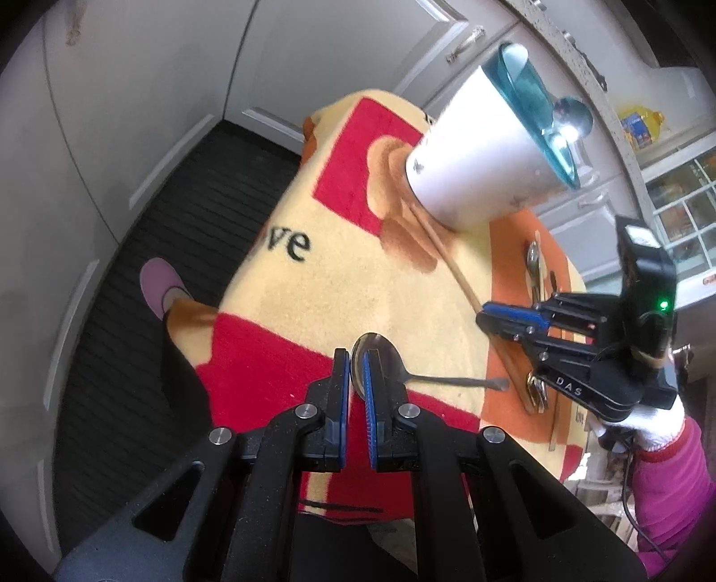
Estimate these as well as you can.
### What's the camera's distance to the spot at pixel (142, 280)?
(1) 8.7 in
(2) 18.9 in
2

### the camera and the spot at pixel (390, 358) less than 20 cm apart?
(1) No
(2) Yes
2

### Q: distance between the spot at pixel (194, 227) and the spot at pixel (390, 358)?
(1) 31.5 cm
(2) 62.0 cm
2

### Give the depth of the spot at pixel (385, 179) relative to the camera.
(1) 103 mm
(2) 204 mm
2

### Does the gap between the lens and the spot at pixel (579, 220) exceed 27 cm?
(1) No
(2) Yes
2

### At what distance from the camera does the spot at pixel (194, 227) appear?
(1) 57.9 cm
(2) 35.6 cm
1

